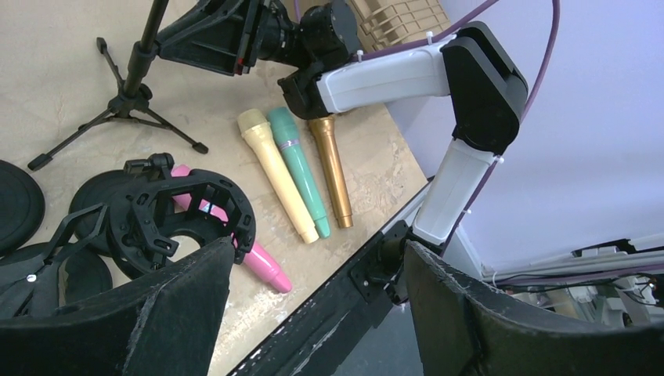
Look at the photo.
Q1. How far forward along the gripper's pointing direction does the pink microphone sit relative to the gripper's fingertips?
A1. 0.161 metres.

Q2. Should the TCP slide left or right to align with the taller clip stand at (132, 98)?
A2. Left.

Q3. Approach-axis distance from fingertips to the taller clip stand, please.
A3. 0.263 metres.

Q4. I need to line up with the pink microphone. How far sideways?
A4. 0.100 metres left.

